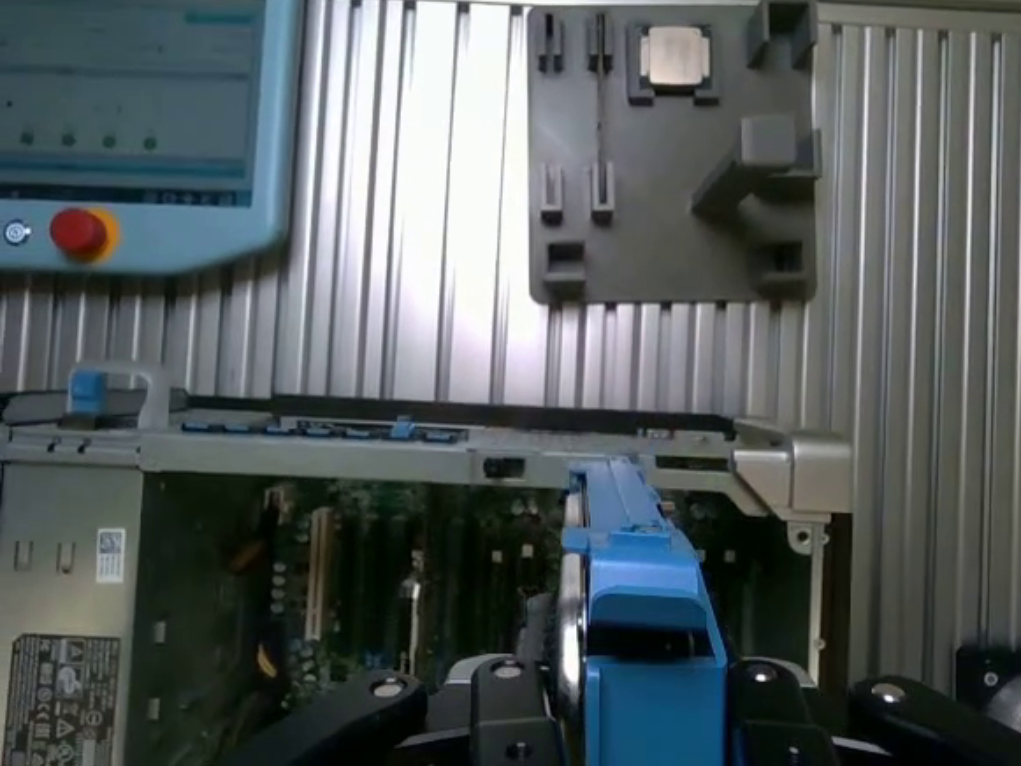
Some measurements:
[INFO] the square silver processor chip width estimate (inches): 2
